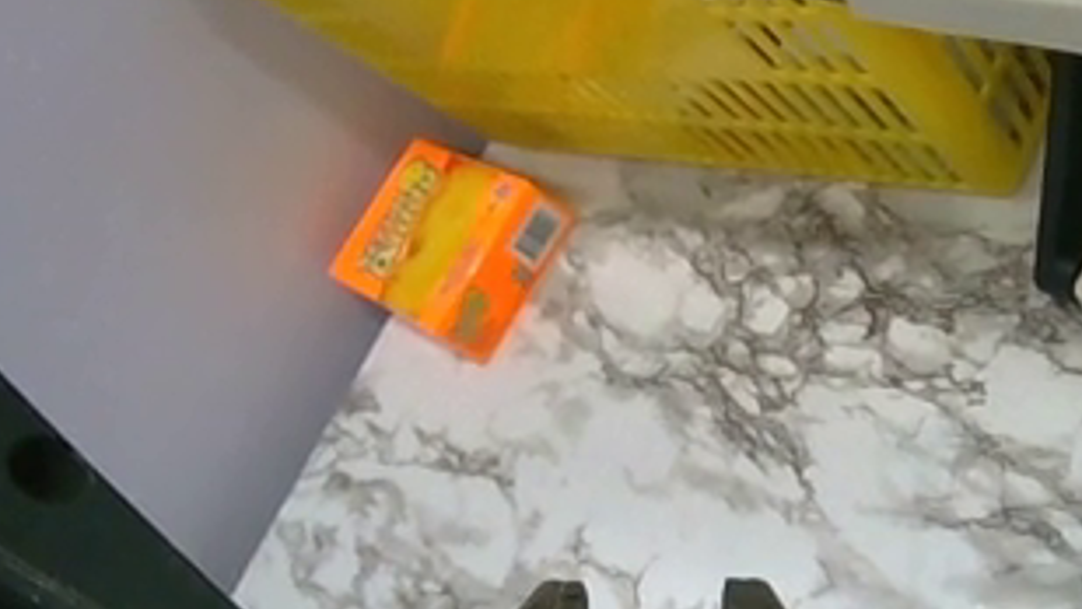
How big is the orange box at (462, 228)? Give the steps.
Actual size ≈ 10.2 cm
Opposite edges: (406, 319), (499, 170)
Size in the image = √((499 - 406)² + (319 - 170)²) = 176 px
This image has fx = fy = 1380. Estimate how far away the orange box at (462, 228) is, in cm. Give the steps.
Depth = focal length × actual size / size in the image = 1380 × 10.2 / 176 = 80.0 cm
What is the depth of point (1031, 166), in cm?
62.6
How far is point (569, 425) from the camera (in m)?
0.746
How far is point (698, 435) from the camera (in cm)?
68.7
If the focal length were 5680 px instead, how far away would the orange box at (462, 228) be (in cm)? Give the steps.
Depth = focal length × actual size / size in the image = 5680 × 10.2 / 176 = 329.2 cm
